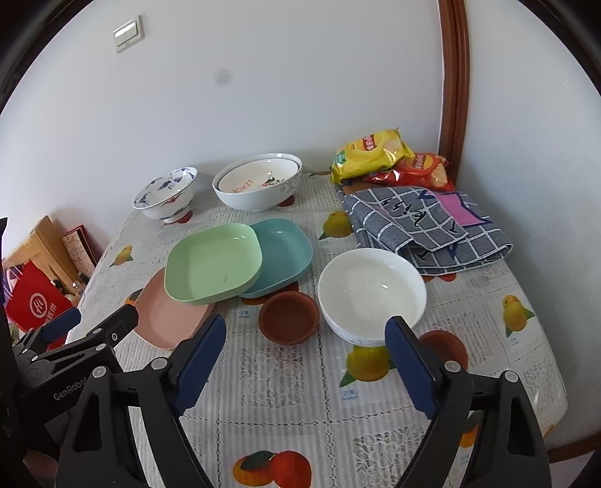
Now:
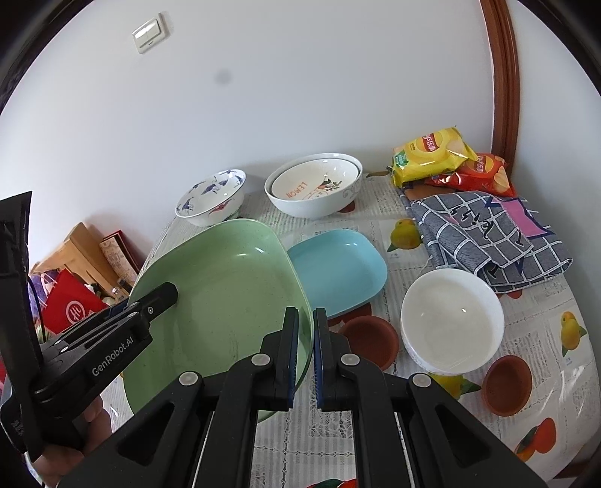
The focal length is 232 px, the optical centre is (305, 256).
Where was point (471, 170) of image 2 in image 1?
[408, 168]
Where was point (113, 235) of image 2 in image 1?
[75, 230]
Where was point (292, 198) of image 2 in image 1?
[236, 193]
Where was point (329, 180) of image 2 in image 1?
[273, 178]
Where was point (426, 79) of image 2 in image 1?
[373, 85]
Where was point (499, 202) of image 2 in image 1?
[433, 194]
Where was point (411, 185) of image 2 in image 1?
[349, 182]
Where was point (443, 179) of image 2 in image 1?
[381, 177]
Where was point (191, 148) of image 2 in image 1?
[151, 145]
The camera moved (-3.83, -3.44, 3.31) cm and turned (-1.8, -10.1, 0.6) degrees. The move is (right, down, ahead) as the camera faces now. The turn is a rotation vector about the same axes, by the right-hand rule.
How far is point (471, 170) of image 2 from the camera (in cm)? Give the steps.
In image 1: (408, 168)
Lens distortion: too large to triangulate
Depth by eye ~ 35.1 cm
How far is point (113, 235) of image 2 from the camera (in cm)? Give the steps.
In image 1: (75, 230)
Lens distortion: too large to triangulate
Depth by eye ~ 64.9 cm
